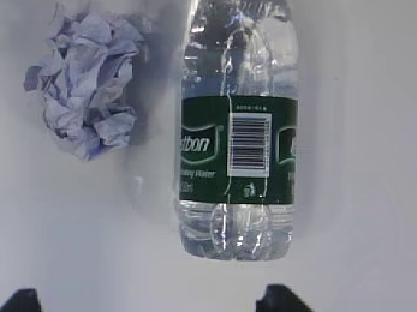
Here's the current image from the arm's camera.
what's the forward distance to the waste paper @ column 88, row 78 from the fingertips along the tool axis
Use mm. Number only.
187
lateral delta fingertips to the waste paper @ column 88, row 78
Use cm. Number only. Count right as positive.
-2.5
